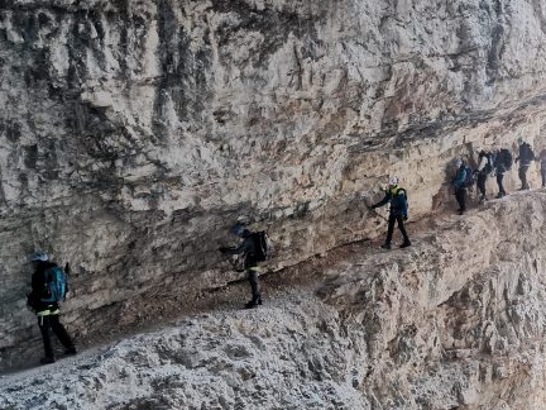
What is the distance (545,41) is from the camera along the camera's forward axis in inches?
422

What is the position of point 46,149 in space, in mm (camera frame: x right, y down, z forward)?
(-2303, -561, 6758)

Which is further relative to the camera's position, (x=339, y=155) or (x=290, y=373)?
(x=339, y=155)

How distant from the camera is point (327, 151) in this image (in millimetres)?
8712

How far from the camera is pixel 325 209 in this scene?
31.1ft

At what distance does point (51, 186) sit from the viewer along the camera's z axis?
22.7ft

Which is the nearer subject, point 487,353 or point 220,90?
point 220,90

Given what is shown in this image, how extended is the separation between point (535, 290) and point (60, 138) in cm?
858

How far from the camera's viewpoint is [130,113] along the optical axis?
269 inches

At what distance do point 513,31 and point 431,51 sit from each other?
2.02 meters

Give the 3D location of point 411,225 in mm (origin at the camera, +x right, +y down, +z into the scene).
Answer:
(2320, 349, 10903)

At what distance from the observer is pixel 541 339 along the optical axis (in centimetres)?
1135

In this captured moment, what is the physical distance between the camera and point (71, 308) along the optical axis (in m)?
7.74

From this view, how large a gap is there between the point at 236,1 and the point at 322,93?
60.9 inches

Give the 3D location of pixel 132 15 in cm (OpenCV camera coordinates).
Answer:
(-141, -189, 657)

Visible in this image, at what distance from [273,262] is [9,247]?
3516mm

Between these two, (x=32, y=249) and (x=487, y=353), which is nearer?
(x=32, y=249)

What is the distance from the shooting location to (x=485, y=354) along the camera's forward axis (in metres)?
10.4

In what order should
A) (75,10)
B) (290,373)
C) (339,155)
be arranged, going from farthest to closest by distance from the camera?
(339,155)
(290,373)
(75,10)

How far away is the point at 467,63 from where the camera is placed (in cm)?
930

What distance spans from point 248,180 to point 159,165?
134cm

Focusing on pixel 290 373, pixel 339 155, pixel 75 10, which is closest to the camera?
pixel 75 10

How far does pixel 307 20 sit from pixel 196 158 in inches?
81.1
